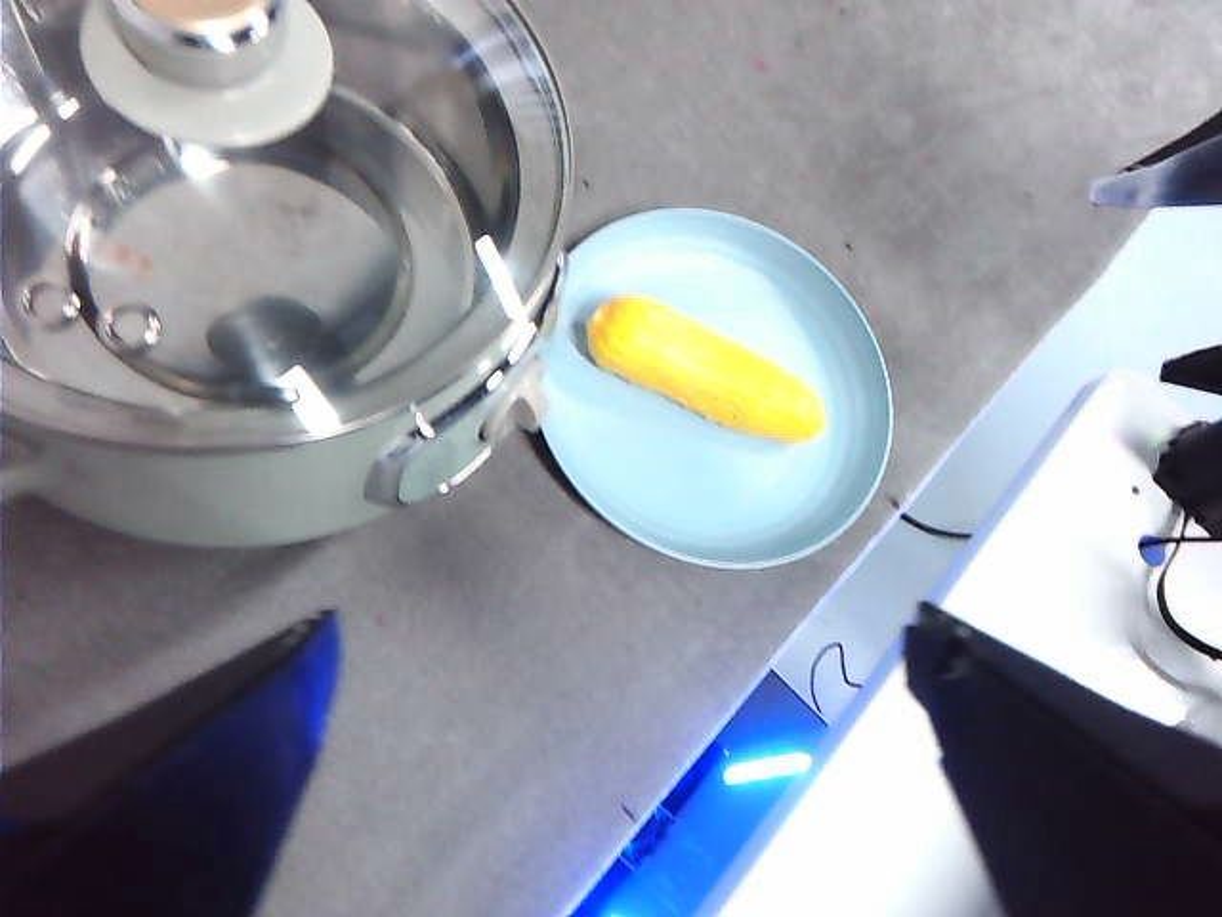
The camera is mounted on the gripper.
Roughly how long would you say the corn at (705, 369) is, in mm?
134 millimeters.

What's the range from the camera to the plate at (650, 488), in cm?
43.2 centimeters.

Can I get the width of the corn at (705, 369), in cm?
4.2 centimeters.

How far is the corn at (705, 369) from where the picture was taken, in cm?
42.8 centimeters.

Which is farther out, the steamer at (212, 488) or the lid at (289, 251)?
The lid.

